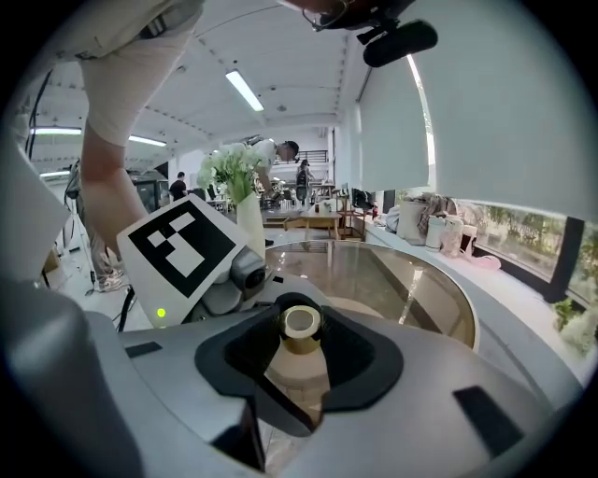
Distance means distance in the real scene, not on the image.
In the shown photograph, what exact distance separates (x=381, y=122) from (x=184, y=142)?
5561mm

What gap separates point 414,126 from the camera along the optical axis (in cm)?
78.7

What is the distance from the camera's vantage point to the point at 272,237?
8.784 feet

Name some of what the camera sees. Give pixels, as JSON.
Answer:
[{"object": "container", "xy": [299, 324]}]

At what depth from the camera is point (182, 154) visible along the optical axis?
374.3 cm

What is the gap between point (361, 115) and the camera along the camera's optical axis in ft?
6.709

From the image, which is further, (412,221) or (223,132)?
(223,132)

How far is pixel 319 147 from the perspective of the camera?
515.1 centimetres

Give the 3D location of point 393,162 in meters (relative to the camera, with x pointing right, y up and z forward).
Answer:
(0.988, 0.799, 1.249)

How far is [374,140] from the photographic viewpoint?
167.5 cm

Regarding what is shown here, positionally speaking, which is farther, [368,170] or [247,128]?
[247,128]

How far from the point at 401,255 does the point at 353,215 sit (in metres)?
1.328

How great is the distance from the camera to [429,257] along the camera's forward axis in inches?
22.29

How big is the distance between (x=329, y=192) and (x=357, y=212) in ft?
8.136

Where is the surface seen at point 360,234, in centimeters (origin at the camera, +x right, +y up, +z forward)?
(82.9, 3.5, 190.9)

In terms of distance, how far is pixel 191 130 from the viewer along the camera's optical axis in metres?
2.769

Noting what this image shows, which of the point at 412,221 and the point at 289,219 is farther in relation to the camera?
the point at 289,219

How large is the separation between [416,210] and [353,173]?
214.5 centimetres
